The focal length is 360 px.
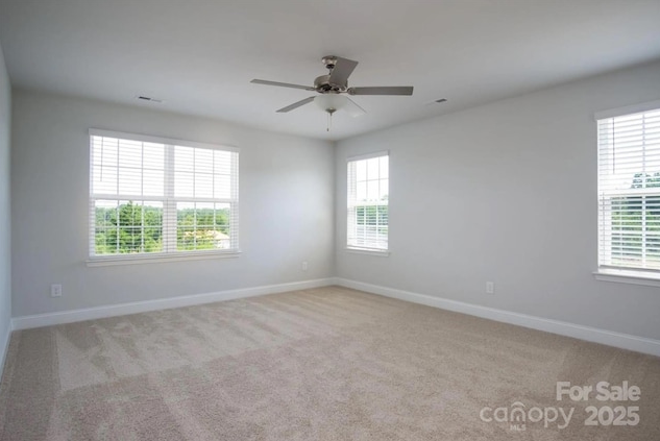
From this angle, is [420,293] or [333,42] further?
[420,293]

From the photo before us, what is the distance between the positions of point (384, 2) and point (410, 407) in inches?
104

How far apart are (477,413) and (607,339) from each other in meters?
2.10

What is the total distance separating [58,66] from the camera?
10.9 feet

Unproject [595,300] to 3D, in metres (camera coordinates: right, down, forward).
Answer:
(2.62, 0.79, 3.53)

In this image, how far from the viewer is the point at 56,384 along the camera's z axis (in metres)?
2.64

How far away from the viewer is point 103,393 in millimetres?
2506

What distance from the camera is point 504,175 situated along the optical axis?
4251 mm

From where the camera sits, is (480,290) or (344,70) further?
(480,290)

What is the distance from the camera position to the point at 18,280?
3.90m

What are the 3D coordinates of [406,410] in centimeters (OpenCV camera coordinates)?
(48, 121, 229)

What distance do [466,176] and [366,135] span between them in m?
1.96

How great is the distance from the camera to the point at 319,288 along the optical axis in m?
6.24

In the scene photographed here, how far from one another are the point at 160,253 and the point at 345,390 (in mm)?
3325

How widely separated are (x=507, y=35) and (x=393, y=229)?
3.22 m

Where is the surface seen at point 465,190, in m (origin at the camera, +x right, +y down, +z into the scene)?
(1.75, -0.39, 4.65)

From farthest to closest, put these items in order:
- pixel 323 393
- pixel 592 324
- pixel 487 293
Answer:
pixel 487 293 > pixel 592 324 > pixel 323 393

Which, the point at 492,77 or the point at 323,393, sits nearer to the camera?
the point at 323,393

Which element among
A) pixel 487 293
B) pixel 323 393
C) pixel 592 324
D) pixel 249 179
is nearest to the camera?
pixel 323 393

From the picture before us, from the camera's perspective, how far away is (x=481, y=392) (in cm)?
252

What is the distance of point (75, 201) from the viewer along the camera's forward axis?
421 cm

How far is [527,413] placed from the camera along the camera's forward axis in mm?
2260

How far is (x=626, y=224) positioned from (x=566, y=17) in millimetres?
2063
